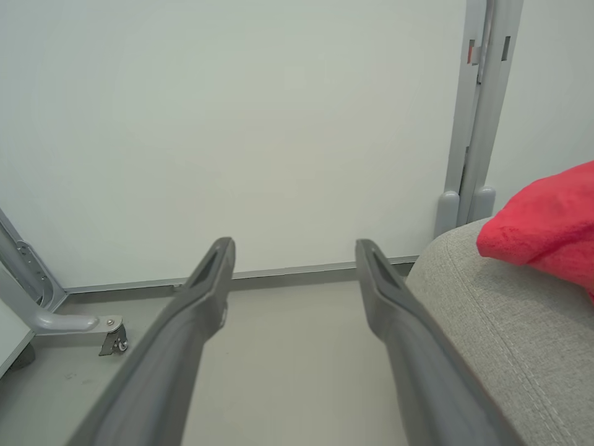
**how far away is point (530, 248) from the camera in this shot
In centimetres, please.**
about 22.6 centimetres

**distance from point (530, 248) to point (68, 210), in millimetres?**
about 784 millimetres

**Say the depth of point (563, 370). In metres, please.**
about 0.204 metres

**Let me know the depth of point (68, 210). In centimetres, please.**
about 63.1 centimetres

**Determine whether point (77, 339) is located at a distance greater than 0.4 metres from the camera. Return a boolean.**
true

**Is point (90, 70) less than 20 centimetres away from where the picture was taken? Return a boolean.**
false

